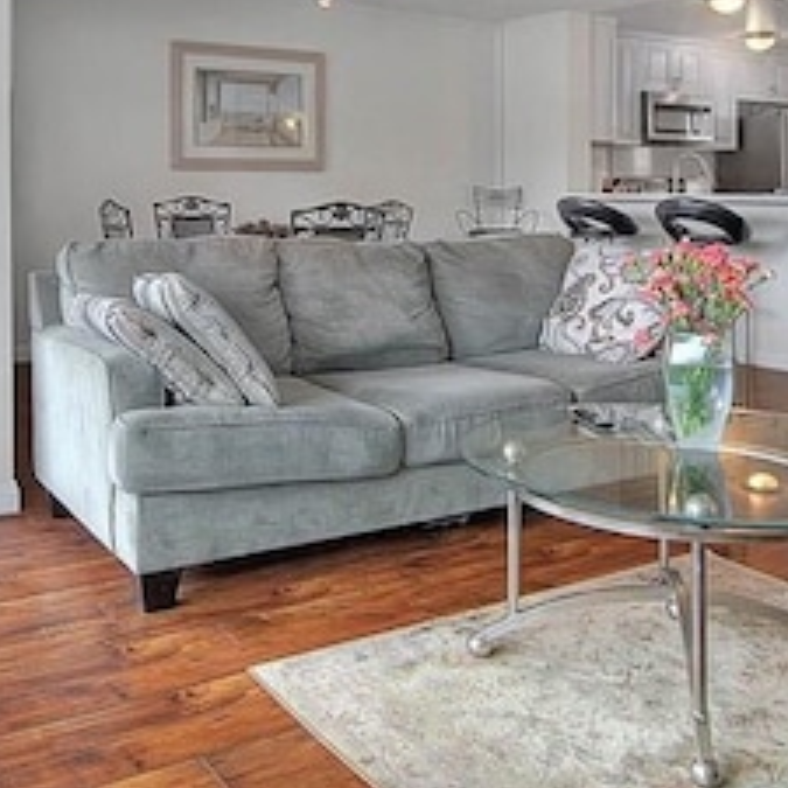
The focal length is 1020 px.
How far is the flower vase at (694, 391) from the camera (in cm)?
231.2
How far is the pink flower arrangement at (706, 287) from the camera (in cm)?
231.2
